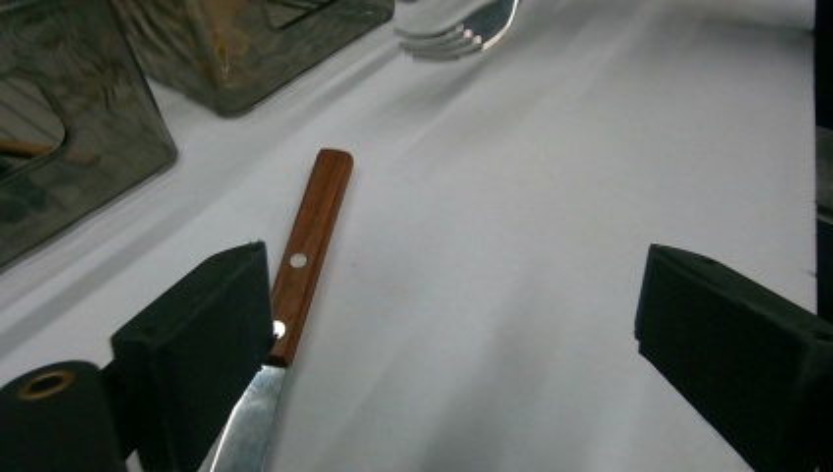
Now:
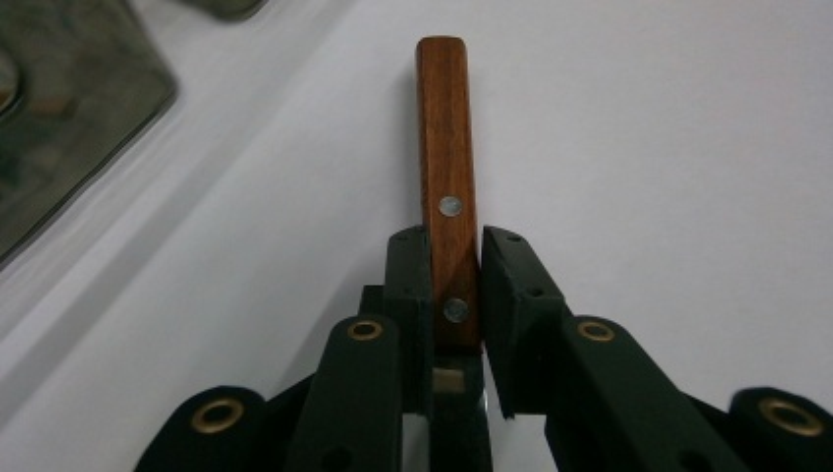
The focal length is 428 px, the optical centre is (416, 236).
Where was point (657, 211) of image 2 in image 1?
[523, 282]
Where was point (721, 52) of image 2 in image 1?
[597, 173]
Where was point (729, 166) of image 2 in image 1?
[588, 255]
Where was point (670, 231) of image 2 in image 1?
[531, 298]
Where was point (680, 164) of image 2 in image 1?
[549, 250]
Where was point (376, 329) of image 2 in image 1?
on the gripper
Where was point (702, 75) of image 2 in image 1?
[579, 188]
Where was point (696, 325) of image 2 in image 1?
[538, 371]
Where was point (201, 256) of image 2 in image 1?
[161, 277]
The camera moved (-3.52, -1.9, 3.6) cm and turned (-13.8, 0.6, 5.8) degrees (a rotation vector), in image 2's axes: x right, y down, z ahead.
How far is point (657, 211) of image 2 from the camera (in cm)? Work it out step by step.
Match in image 1: (523, 282)
Lens distortion: small
Without the rotation = (523, 282) rotated by (13.8, -0.6, -5.8) degrees = (518, 168)
Parallax in x = 518 - 657 = -139 px
Pixels from centre = 518 - 416 = 102 px
Depth = (focal length · move right - pixels from centre · move ahead) / parallax = (428 · (-3.52) - 102 · 3.6) / (-139) = (-1506.56 - 367.2) / (-139) = -1873.76 / (-139) = 13.5 cm
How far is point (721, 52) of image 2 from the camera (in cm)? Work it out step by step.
Match in image 1: (597, 173)
Lens distortion: small
Without the rotation = (597, 173) rotated by (13.8, -0.6, -5.8) degrees = (592, 43)
Parallax in x = 592 - 721 = -129 px
Pixels from centre = 592 - 416 = 176 px
Depth = (focal length · move right - pixels from centre · move ahead) / parallax = (428 · (-3.52) - 176 · 3.6) / (-129) = (-1506.56 - 633.6) / (-129) = -2140.16 / (-129) = 16.6 cm
